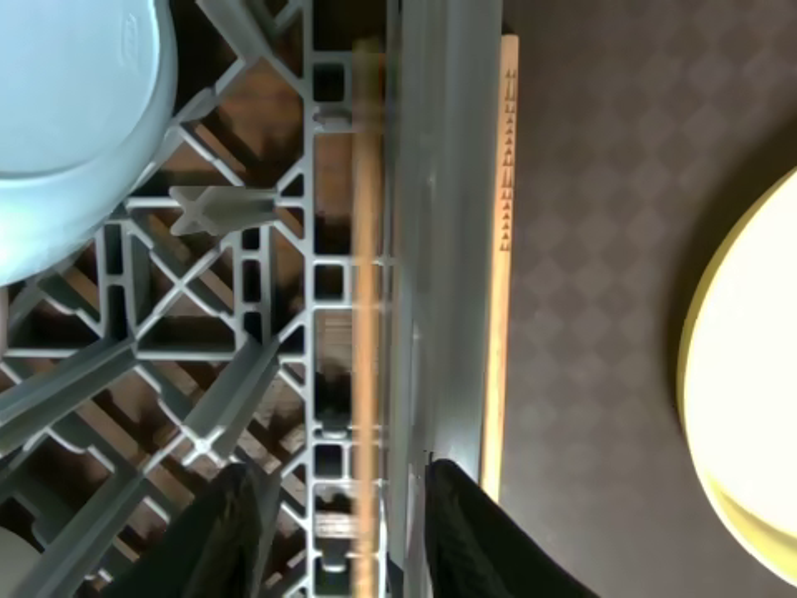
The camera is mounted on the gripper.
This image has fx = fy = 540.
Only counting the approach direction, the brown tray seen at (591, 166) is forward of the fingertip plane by 4.8 in.
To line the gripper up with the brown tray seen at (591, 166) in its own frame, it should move 3.7 in to the right and 1.2 in up.
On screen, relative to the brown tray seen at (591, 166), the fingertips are lower.
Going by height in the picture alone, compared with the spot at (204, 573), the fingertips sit higher.
